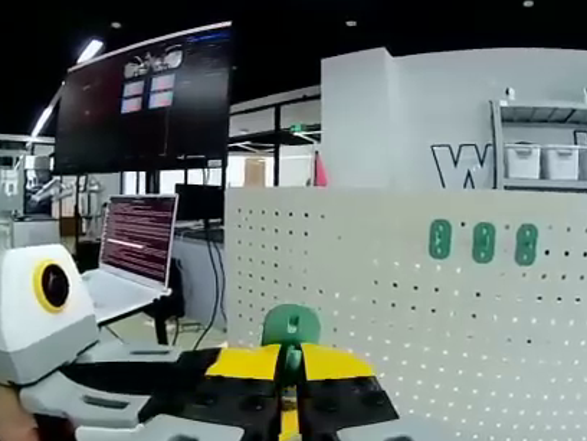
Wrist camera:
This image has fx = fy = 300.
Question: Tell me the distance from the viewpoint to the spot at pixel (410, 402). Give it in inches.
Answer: Around 13.2 inches

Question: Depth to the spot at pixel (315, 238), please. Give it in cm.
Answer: Around 40.9 centimetres

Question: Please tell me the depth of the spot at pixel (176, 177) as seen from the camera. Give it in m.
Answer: Around 5.102 metres

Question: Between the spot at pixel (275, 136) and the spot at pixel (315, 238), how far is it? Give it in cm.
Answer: Around 397.3 centimetres

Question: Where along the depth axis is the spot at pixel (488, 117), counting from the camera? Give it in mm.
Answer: Around 2210 millimetres

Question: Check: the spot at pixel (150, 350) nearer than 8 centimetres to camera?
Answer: No

